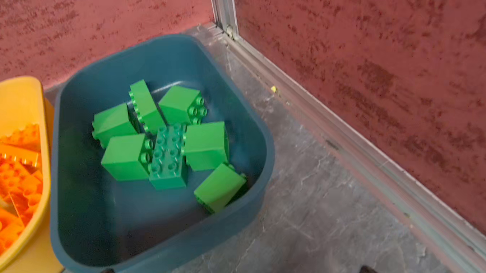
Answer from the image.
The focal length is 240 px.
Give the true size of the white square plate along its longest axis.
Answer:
no white square plate in view
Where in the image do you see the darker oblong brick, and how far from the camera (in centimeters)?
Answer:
(167, 156), 24.0 centimetres
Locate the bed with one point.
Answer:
bed not visible
